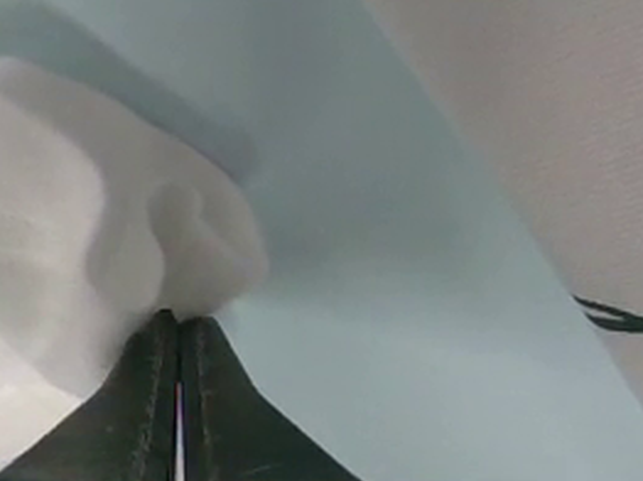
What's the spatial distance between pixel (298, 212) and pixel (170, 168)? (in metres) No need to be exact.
It's about 0.02 m.
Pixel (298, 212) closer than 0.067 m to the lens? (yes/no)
no
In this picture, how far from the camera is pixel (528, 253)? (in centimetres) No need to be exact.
Depth: 13 cm.
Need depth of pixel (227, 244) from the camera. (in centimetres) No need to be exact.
It's 14 cm away.
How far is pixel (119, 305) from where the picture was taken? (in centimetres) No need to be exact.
Depth: 13 cm.
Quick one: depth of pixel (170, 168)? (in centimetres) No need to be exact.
Roughly 13 cm.
